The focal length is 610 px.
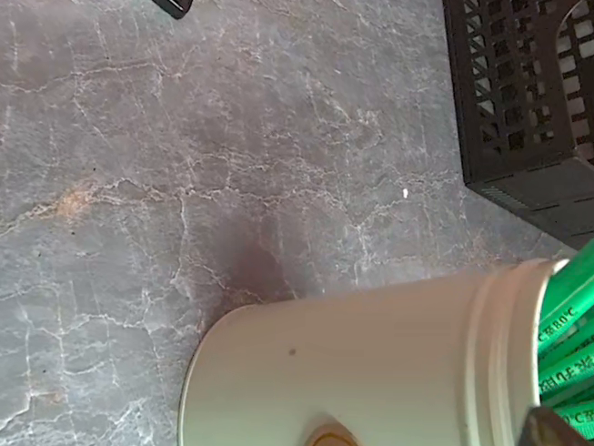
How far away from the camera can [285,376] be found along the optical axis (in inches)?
10.04

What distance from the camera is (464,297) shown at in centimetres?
22.8

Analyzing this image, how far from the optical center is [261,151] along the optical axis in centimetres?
35.9

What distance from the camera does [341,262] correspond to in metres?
0.395

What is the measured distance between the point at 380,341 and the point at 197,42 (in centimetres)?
18.6

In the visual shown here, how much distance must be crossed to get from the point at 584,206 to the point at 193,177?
392 millimetres

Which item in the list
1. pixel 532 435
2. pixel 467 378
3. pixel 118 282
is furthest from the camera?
pixel 118 282

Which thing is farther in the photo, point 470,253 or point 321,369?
point 470,253

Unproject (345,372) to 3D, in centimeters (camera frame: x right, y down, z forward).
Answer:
(1.5, 4.8, 23.7)

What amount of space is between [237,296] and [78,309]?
9.2cm

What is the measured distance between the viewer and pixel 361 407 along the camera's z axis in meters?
0.228

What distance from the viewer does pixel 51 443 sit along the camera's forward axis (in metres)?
0.240

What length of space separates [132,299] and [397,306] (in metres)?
0.114

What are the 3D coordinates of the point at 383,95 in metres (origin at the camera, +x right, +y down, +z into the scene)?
(0.064, -0.093, 0.474)

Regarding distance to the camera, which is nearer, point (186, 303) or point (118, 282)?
point (118, 282)

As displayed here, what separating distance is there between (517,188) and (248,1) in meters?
0.288

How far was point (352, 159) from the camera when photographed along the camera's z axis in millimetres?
428

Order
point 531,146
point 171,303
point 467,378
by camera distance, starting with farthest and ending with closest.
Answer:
point 531,146 → point 171,303 → point 467,378

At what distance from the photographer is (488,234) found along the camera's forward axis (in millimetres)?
555

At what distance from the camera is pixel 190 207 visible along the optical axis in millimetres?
311

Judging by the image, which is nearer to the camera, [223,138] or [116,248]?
[116,248]

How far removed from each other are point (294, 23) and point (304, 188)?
11.0 cm

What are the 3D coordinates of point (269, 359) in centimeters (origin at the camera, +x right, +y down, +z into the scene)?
(-1.3, 5.0, 26.5)
